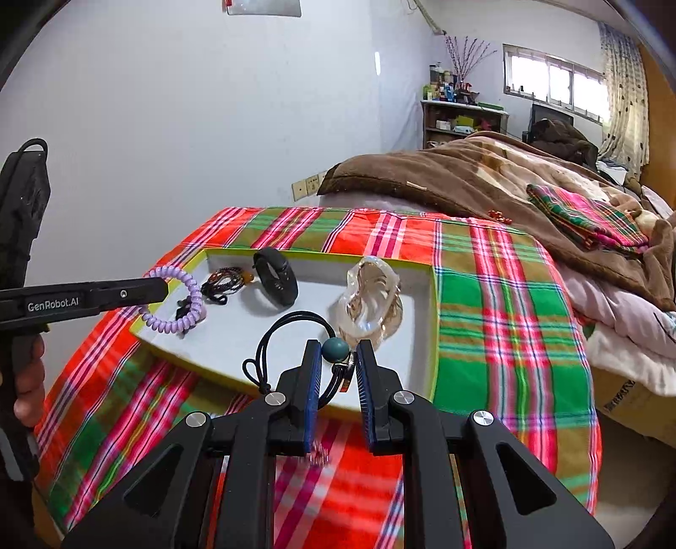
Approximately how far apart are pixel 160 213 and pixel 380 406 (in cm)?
97.5

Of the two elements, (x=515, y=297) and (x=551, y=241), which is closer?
(x=515, y=297)

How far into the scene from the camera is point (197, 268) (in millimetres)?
298

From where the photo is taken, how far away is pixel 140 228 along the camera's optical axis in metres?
0.705

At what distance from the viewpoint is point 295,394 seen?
0.078 m

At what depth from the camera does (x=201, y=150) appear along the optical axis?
30.36 inches

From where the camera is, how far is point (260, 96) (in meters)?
0.836

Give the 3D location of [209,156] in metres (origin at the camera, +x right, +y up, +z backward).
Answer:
(-0.477, 0.478, -0.808)

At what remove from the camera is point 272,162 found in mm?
1043

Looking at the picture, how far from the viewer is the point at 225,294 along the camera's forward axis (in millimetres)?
281

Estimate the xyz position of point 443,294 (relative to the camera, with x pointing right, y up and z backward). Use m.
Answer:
(0.108, -0.011, -0.247)

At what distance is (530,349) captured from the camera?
0.595 feet

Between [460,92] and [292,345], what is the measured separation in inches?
95.55

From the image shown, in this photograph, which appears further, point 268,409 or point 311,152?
point 311,152

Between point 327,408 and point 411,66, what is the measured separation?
230.9cm

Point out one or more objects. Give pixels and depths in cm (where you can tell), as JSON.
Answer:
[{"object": "teal bead", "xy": [336, 349], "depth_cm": 12.3}, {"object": "black cord", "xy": [292, 325]}]

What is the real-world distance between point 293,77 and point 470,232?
1096 millimetres

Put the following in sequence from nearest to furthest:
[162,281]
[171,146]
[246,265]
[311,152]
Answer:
[162,281] < [246,265] < [171,146] < [311,152]
